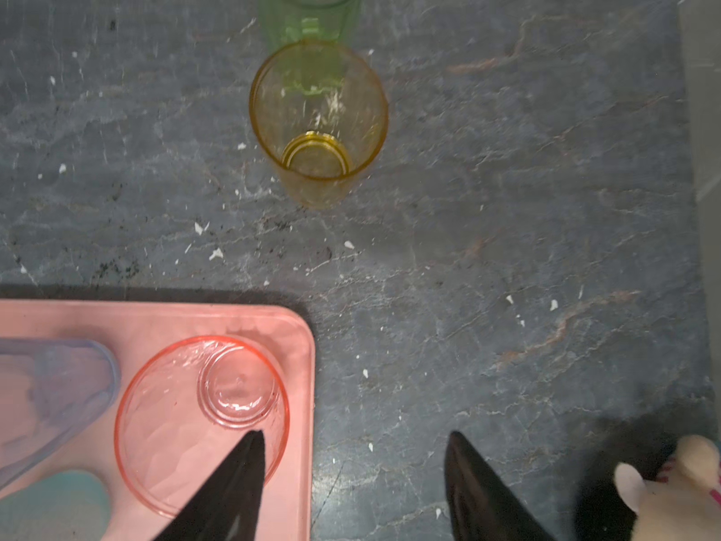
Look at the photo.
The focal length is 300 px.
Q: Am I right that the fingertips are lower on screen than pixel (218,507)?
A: No
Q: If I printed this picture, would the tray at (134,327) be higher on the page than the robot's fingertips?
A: Yes
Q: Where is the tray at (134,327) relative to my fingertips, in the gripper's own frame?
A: Left 6.6 in, down 2.1 in, forward 5.1 in
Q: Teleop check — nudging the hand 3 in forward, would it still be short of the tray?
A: Yes
